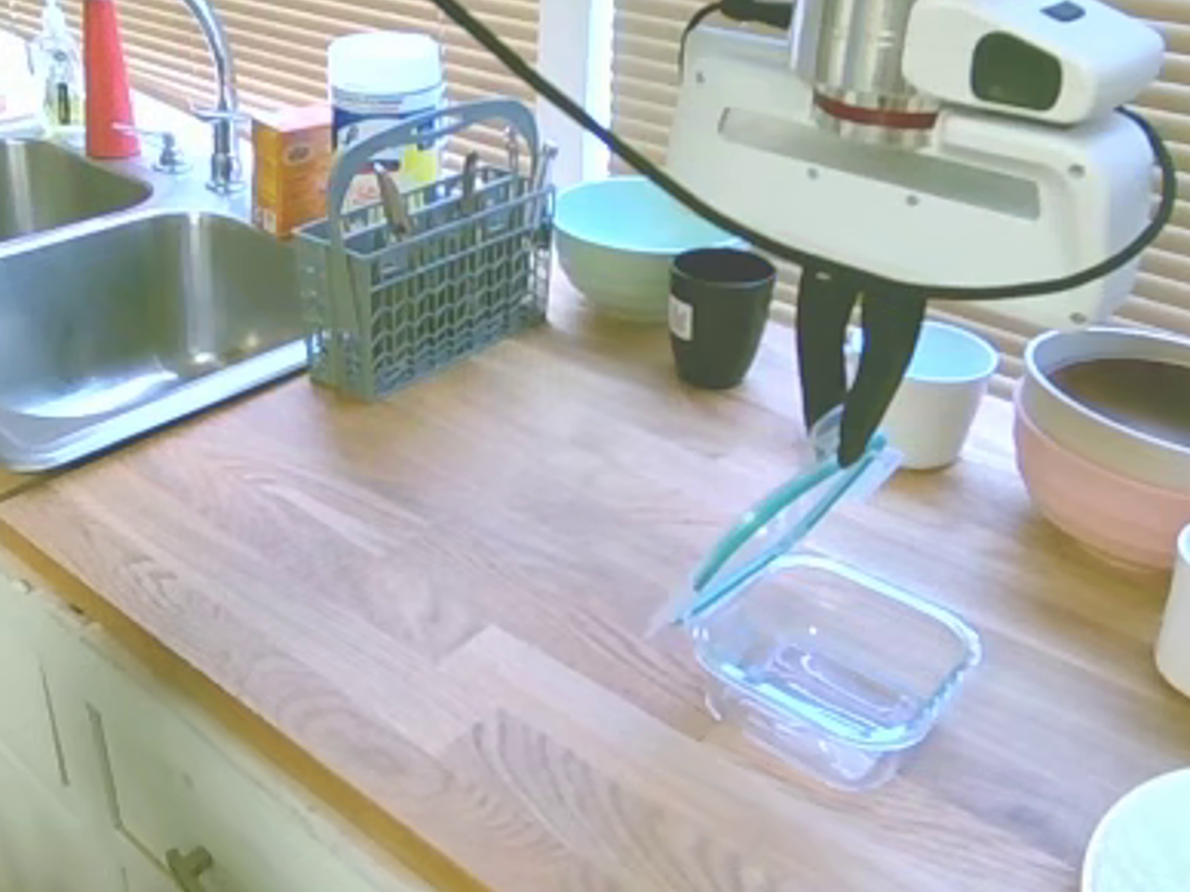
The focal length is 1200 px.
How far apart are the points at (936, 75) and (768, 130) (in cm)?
9.3
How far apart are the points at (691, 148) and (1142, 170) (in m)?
0.182
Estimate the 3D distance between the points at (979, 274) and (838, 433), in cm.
10.8
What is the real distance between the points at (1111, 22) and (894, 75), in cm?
7.1
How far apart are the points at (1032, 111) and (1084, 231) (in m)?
0.045
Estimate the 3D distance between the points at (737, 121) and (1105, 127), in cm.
15.0
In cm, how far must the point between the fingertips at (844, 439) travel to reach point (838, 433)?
1.5
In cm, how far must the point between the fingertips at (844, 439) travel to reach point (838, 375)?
3.7
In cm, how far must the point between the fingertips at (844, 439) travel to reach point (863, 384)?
4.0
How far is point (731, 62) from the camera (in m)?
0.497
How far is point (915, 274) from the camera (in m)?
0.471
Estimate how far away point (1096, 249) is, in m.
0.410
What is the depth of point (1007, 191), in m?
0.432
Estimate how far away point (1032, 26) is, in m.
0.394
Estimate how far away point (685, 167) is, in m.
0.534
